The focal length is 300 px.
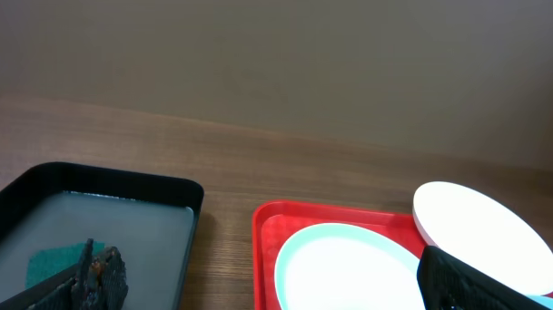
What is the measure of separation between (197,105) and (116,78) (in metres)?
0.150

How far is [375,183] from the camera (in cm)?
52.3

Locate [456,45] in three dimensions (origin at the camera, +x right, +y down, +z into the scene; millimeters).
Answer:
(359, -218, 591)

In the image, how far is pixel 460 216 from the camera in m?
0.454

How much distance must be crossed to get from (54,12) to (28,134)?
203 mm

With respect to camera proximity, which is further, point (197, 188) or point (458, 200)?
point (458, 200)

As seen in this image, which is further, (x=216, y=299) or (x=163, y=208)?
(x=163, y=208)

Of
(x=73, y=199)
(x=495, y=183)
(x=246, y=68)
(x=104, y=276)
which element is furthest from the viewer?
(x=495, y=183)

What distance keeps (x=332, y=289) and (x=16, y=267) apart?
0.290m

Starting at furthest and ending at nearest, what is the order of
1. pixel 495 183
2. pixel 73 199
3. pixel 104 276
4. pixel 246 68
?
pixel 495 183 > pixel 246 68 > pixel 73 199 > pixel 104 276

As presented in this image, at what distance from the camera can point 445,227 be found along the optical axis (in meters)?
0.432

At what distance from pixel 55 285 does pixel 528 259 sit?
1.686 feet

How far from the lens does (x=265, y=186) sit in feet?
1.451

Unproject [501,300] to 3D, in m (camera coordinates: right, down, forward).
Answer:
(0.048, 0.031, 0.063)

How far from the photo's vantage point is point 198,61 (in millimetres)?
537

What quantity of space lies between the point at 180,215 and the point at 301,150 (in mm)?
291

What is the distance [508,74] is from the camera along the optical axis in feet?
2.107

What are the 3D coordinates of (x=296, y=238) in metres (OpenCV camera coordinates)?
(0.022, 0.094, 0.330)

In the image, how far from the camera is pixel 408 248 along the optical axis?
0.382 m

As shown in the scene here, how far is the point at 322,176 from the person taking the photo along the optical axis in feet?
1.658

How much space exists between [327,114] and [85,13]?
1.540 feet

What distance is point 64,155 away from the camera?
40.4 centimetres

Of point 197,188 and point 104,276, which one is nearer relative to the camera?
point 104,276
